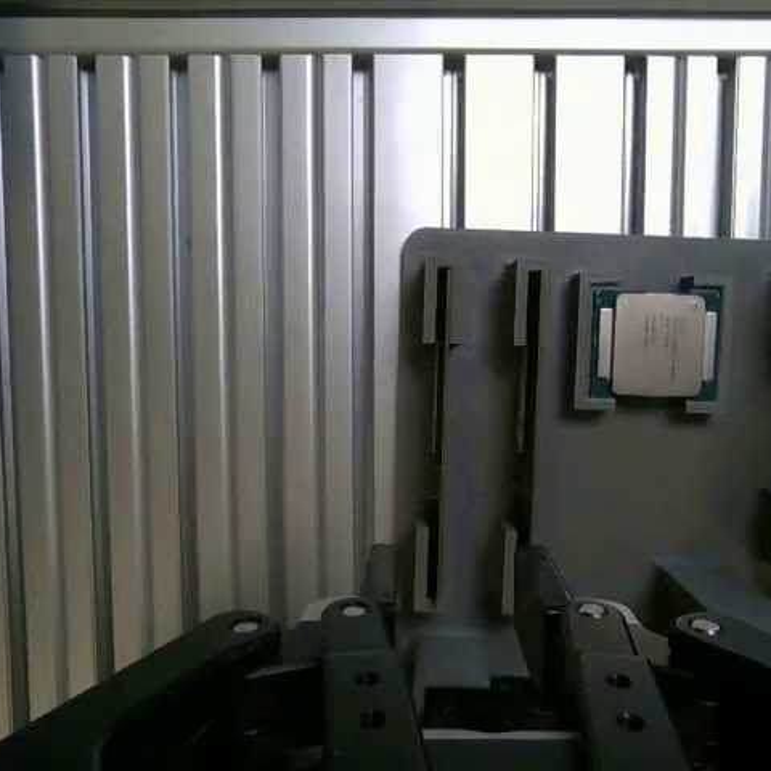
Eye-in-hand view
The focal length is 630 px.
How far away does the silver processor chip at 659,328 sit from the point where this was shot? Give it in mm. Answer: 259 mm
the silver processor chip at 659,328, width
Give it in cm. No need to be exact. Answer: 4 cm
